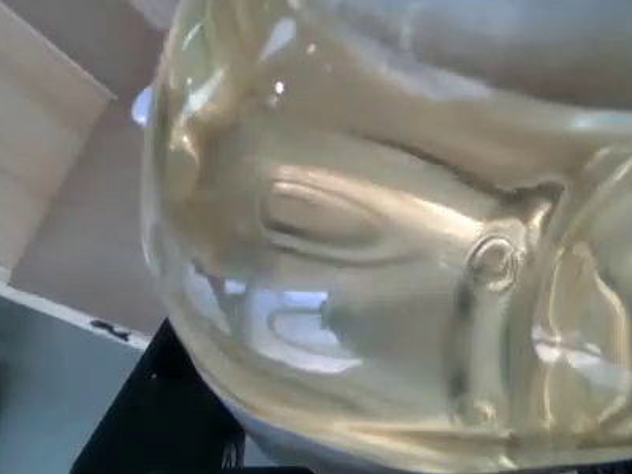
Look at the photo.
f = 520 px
Say the depth of the point at (144, 311). Give it in mm.
It's about 591 millimeters away.

Say the depth of the point at (49, 340). Give it in mm.
Around 1880 millimeters.

Does the camera see the point at (35, 408) at a greater distance than the point at (29, 252)? Answer yes or no.
Yes.

